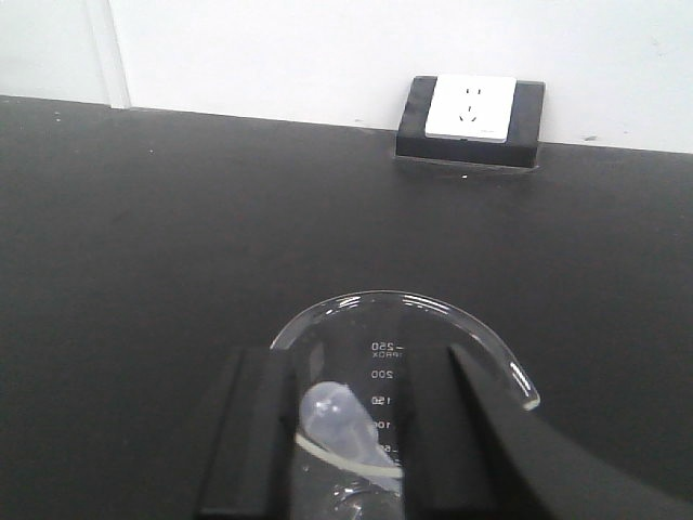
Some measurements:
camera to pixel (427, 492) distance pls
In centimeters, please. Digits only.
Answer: 7.4
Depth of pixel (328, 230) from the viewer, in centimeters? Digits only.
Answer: 45.8
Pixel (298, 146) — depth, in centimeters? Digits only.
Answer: 63.4
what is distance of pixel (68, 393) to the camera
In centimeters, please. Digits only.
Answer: 30.1
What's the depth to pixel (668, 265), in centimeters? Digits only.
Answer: 39.6
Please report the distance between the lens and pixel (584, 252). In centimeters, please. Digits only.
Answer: 41.5
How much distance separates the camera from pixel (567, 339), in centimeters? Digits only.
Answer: 32.8
